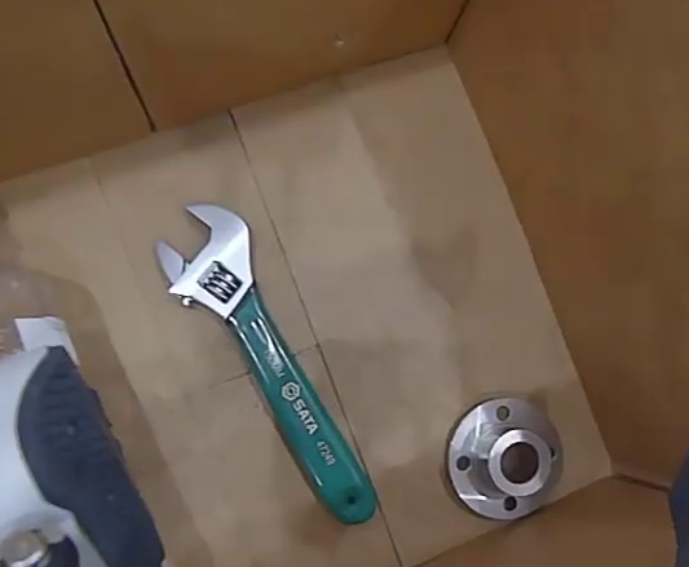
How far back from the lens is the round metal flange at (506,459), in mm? 264 mm.
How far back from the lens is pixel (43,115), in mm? 234 mm.
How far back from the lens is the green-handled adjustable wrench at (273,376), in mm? 265 mm.
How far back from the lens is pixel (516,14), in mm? 242 mm.
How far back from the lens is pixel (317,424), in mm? 263 mm.
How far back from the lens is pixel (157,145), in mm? 279 mm.
